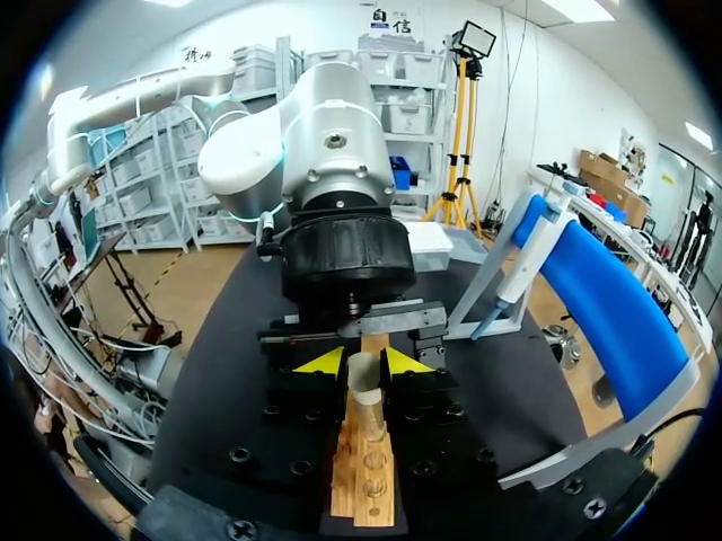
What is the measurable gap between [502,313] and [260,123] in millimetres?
514

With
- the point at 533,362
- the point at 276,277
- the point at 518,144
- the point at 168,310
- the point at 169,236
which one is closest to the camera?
the point at 533,362

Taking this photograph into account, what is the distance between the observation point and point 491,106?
172.3 cm

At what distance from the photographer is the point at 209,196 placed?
1792 mm

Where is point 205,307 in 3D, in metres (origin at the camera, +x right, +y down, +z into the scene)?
(-1.186, 0.324, 1.457)

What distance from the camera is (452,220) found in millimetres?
2092

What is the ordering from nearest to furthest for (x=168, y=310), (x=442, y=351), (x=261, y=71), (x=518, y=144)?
1. (x=442, y=351)
2. (x=261, y=71)
3. (x=168, y=310)
4. (x=518, y=144)

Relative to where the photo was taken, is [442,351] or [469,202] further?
[469,202]

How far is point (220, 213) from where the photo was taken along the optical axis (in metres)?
1.939

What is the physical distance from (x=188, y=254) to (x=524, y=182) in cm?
380.7

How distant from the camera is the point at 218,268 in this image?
5.983ft

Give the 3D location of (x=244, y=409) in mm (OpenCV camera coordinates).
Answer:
(-182, 219, 272)

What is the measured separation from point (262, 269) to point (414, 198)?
75.24 inches

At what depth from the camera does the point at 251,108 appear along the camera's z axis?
1.681 metres

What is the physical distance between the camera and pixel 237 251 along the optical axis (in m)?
2.030

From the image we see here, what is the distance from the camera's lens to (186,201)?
175.8 centimetres

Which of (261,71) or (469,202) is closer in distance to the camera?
(261,71)

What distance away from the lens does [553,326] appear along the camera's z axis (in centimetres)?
122.8

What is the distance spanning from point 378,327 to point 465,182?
6.457 feet

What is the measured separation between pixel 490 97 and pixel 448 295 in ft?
7.611

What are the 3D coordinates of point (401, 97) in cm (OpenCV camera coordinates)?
(23.7, -112.0, 131.0)

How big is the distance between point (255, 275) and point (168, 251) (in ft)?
8.492

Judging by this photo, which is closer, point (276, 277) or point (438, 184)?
point (276, 277)
